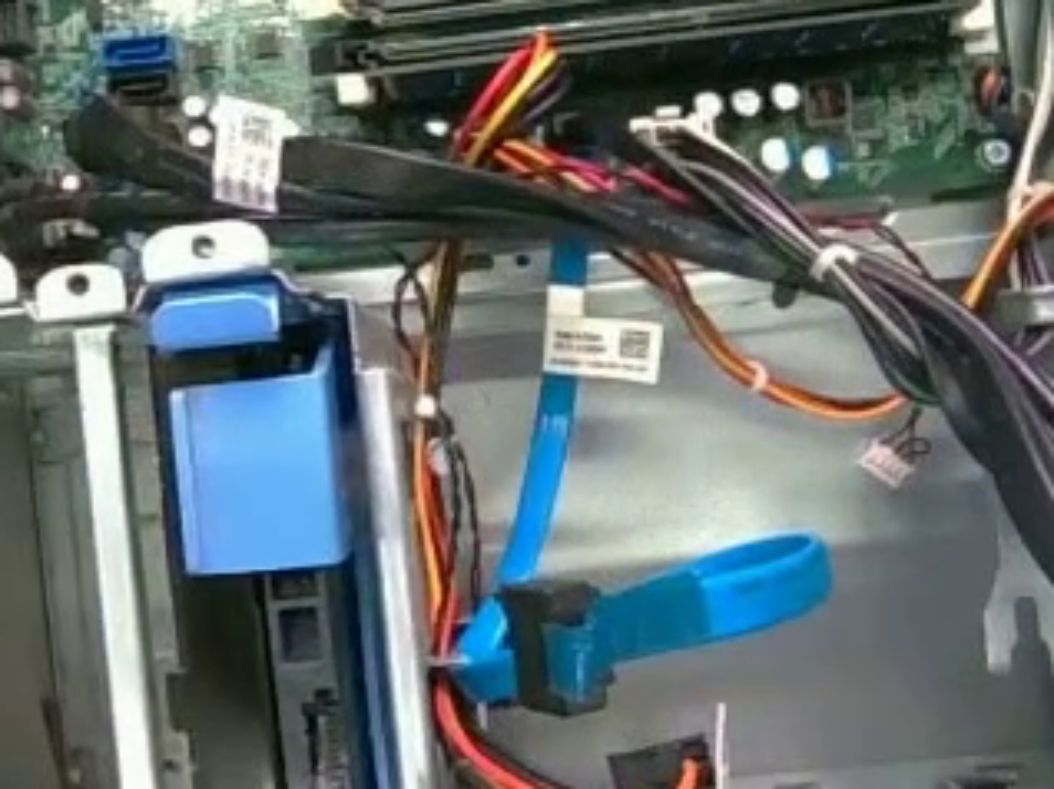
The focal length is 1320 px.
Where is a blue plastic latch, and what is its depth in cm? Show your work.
Pixel: (260, 475)
Opposite edges: (250, 383), (268, 571)
Apparent size = √((268 - 250)² + (571 - 383)²) = 189 px
Real size ≈ 2.6 cm
Distance = focal length × real size / apparent size = 1320 × 2.6 / 189 = 18.2 cm
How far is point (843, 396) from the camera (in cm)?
32.1
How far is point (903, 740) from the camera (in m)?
0.329
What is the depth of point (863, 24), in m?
0.290
